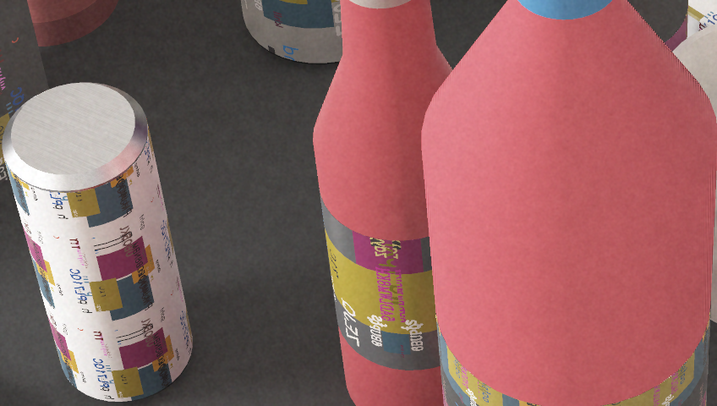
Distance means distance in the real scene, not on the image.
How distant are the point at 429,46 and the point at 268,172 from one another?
233 millimetres

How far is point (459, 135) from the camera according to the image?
2.359 ft

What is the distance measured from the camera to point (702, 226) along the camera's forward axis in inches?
29.02

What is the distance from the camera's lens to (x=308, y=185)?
3.430 ft

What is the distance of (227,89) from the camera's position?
3.564 feet

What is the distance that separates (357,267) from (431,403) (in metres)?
0.079

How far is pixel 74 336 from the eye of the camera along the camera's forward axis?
94.6 centimetres

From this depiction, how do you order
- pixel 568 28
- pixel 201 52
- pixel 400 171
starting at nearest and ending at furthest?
pixel 568 28, pixel 400 171, pixel 201 52

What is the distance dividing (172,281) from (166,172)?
11.9 centimetres

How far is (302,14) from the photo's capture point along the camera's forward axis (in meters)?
1.064

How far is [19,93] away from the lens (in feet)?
3.392

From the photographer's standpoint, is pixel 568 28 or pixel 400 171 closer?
pixel 568 28

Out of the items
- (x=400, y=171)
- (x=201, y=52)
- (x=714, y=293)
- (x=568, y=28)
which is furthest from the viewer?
(x=201, y=52)

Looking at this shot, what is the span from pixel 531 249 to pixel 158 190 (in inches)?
9.29

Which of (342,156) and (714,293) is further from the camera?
(714,293)

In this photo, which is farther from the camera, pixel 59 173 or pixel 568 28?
pixel 59 173

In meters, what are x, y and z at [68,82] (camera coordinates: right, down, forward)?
(-0.128, -0.053, 1.097)

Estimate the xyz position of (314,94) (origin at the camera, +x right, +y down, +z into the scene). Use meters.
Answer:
(-0.019, -0.047, 1.080)

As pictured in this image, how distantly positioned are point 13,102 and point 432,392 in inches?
8.94

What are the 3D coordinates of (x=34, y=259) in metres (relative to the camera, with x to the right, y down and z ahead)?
(-0.121, 0.021, 0.927)

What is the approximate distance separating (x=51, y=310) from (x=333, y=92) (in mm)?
162

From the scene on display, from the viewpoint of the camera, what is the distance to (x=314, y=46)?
1.078 meters

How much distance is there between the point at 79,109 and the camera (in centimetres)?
89.9
